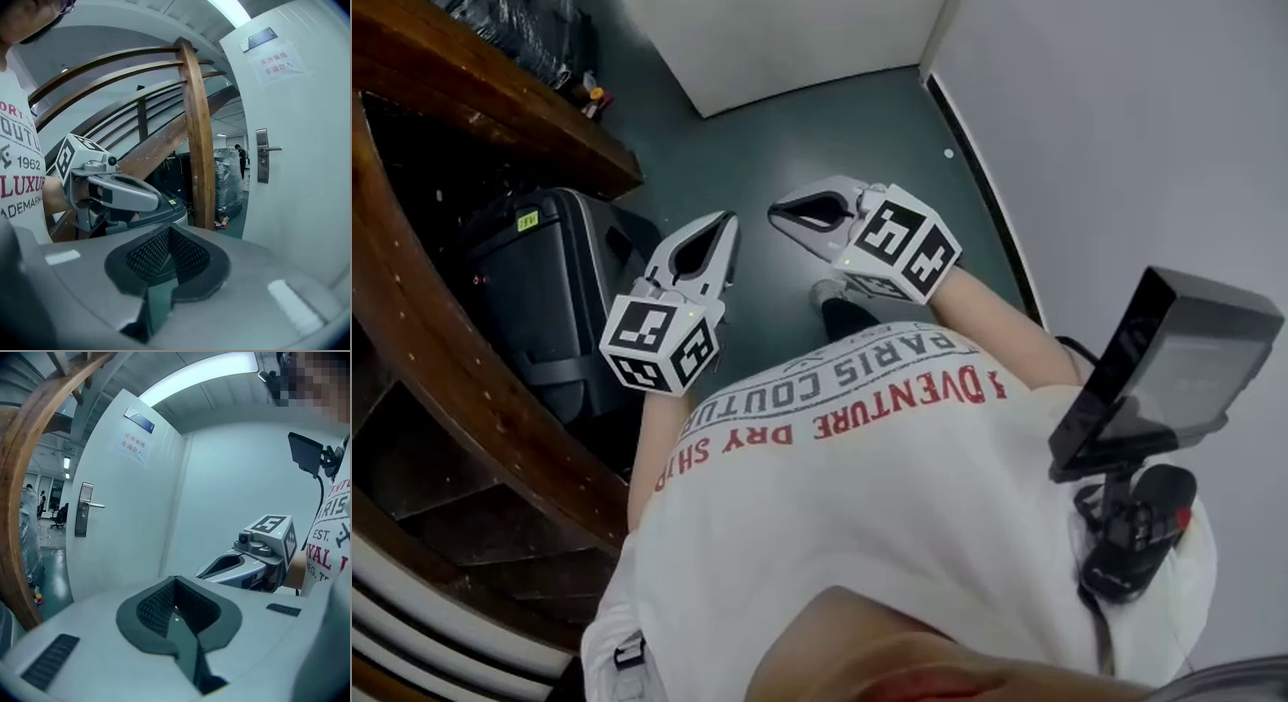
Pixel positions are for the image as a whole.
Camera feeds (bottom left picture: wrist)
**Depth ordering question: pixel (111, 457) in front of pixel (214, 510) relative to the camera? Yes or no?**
yes

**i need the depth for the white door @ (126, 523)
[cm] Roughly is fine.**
77 cm

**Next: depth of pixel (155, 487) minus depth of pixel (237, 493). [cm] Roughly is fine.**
12 cm

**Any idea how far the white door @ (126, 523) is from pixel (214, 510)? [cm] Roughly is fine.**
76 cm

